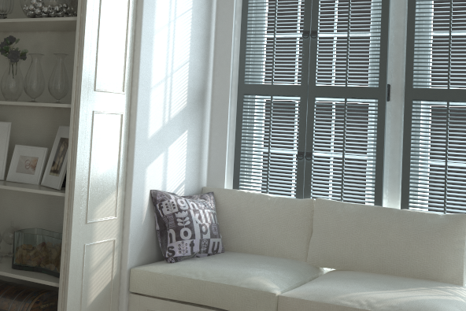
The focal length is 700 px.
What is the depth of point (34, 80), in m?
3.529
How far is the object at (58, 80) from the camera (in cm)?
350.5
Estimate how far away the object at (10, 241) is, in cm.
370.9
